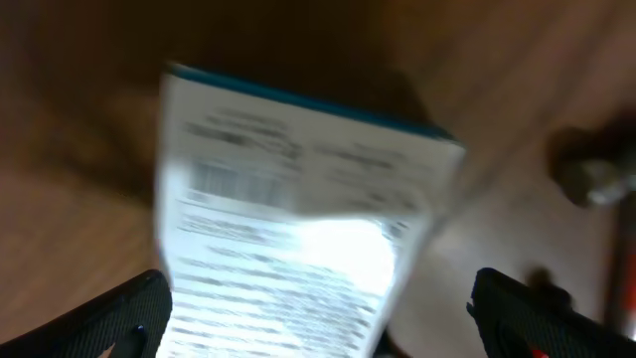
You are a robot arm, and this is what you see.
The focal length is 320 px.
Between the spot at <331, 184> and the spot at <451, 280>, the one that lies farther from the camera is the spot at <451, 280>.
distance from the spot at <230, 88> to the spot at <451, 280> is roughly 11.4 centimeters
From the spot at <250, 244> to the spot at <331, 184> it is 3.0 centimeters.
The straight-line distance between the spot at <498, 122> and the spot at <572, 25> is 3.3 centimeters.
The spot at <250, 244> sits 9.4 centimeters from the camera.
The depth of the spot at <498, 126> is 10.5 centimeters.
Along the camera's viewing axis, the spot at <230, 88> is 7.7 centimeters out.
